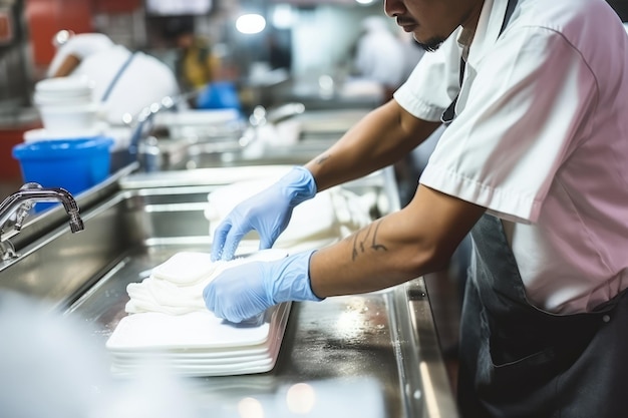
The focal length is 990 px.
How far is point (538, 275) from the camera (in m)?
1.505
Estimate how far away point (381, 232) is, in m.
1.420
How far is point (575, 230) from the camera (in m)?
1.466
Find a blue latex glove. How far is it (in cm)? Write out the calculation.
Pixel: (259, 287)
Edges: (205, 303), (309, 272)
Size in pixels = √((309 − 205)² + (303 − 272)²) = 109 px
Real size ≈ 16.3 cm
Distance = focal length × real size / size in pixels = 990 × 16.3 / 109 = 148.0 cm
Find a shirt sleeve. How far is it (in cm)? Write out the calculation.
Pixel: (515, 125)
Edges: (471, 201), (563, 39)
Size in pixels = √((563 − 471)² + (201 − 39)²) = 186 px
Real size ≈ 25.2 cm
Distance = focal length × real size / size in pixels = 990 × 25.2 / 186 = 134.1 cm
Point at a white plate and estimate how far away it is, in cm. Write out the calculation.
Pixel: (212, 357)
Edges: (113, 371), (280, 345)
Size in pixels = √((280 − 113)² + (371 − 345)²) = 169 px
Real size ≈ 25.0 cm
Distance = focal length × real size / size in pixels = 990 × 25.0 / 169 = 146.4 cm
